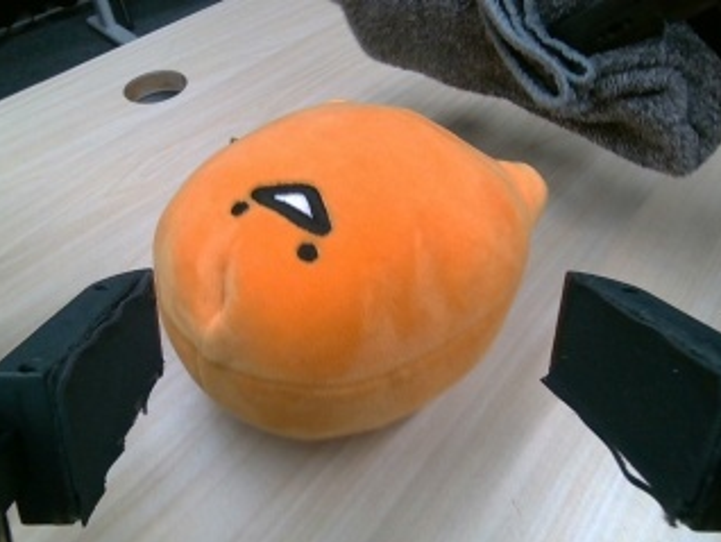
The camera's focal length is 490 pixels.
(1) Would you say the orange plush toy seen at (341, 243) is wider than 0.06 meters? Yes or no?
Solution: Yes
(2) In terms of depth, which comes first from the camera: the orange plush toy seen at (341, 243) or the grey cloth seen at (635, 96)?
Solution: The orange plush toy
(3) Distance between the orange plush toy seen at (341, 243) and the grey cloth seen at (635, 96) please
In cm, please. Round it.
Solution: 16 centimeters
